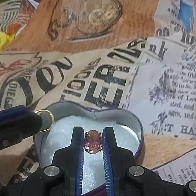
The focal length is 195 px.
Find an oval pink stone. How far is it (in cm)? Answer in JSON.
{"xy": [93, 142], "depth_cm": 11.9}
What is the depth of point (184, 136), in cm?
17.8
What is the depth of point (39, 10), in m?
0.59
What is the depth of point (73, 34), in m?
0.49
